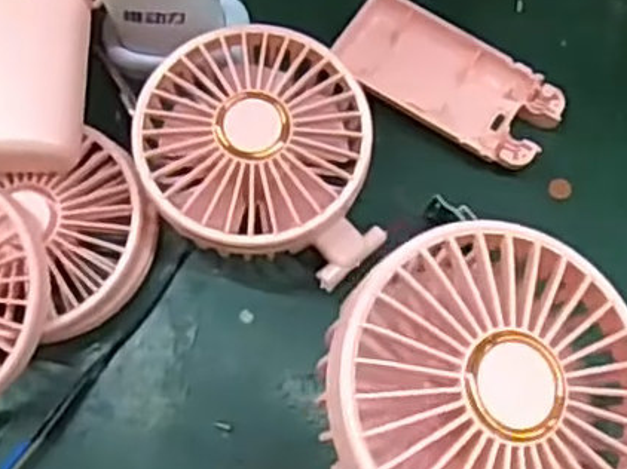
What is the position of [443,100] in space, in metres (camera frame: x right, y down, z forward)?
(0.056, -0.058, 0.382)

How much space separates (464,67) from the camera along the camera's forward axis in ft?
1.26

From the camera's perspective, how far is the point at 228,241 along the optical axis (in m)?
0.33

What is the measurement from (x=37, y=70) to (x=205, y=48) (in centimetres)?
6.4

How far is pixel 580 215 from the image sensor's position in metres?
0.36

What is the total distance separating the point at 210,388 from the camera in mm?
351

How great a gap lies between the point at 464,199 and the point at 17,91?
0.593 feet

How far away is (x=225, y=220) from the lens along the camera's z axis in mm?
328

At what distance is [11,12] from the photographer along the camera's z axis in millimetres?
338

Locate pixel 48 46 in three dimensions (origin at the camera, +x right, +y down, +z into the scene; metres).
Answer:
(-0.101, -0.072, 0.341)

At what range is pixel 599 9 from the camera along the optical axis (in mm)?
394

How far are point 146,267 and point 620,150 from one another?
20.1 centimetres

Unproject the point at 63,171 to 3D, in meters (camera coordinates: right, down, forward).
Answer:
(-0.097, -0.025, 0.351)

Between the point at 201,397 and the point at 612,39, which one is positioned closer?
the point at 201,397

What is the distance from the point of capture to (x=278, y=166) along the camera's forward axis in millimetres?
333

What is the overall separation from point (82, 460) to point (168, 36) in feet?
0.54

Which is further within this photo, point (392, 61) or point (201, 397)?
point (392, 61)

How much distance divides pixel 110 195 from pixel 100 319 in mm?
51

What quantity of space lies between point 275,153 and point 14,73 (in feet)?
0.34

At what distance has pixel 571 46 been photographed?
0.39 meters
